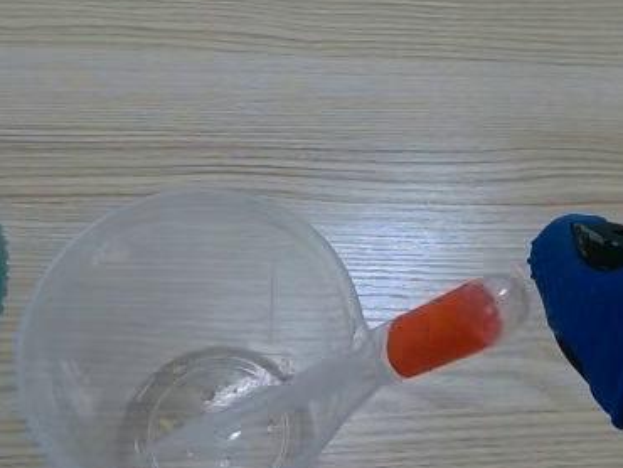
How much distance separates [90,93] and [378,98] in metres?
0.132

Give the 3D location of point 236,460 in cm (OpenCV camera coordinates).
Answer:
(-2.5, 7.6, 22.4)

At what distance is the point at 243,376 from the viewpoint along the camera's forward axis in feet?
0.785

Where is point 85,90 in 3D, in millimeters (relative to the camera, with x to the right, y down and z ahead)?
(-103, -65, 300)

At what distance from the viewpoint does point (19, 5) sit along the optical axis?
323 mm

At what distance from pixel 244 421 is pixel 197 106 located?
144 mm

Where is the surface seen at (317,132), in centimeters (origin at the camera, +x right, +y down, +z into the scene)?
(0.3, -4.6, 29.7)

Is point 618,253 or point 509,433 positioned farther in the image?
point 509,433

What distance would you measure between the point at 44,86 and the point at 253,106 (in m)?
0.095

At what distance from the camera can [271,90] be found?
30.8 centimetres

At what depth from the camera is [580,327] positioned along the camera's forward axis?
101 millimetres

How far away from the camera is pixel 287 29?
32.8cm

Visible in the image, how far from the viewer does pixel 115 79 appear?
0.304m

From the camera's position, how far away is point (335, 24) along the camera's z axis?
332 mm

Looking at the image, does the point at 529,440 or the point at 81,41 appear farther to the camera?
the point at 81,41

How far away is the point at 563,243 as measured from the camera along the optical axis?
10.4 centimetres

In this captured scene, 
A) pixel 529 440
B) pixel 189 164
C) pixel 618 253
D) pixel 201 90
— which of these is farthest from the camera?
pixel 201 90

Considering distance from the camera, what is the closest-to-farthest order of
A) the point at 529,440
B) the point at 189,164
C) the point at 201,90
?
1. the point at 529,440
2. the point at 189,164
3. the point at 201,90

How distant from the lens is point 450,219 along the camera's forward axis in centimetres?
27.9

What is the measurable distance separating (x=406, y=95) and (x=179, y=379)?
16.7cm

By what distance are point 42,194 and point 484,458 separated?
199 mm

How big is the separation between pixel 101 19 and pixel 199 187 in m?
0.111

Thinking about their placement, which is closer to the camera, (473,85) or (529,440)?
(529,440)
